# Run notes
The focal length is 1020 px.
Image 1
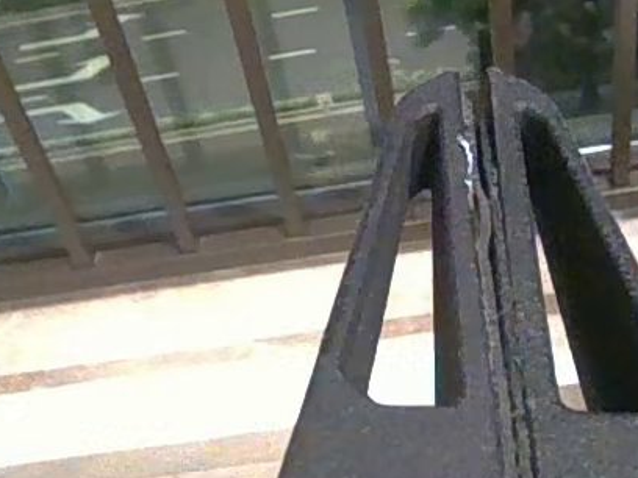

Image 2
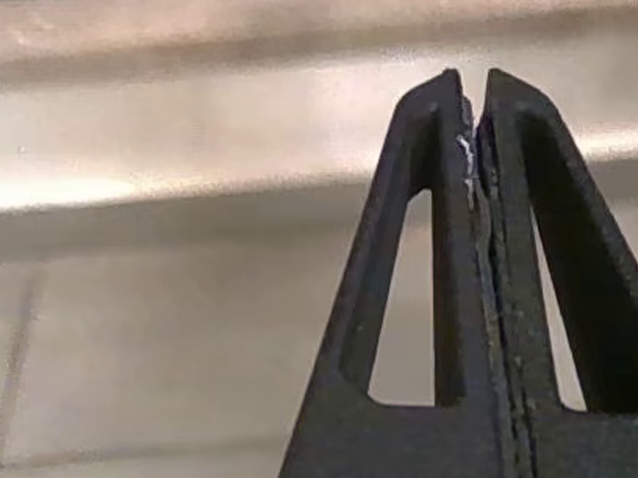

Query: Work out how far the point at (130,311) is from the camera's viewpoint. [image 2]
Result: 1.010 metres from the camera.
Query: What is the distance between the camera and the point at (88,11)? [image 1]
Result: The point at (88,11) sits about 0.972 metres away.
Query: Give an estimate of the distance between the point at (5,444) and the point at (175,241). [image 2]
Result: Roughly 0.250 metres.
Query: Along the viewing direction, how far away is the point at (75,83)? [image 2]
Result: Its depth is about 0.890 metres.
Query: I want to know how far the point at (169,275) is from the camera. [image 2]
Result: Depth: 1.034 metres.
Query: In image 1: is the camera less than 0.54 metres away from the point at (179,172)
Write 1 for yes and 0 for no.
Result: 0
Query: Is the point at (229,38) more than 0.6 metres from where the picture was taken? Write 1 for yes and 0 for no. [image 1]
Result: 1
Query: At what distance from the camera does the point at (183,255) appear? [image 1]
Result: The camera is 1.186 metres from the point at (183,255).
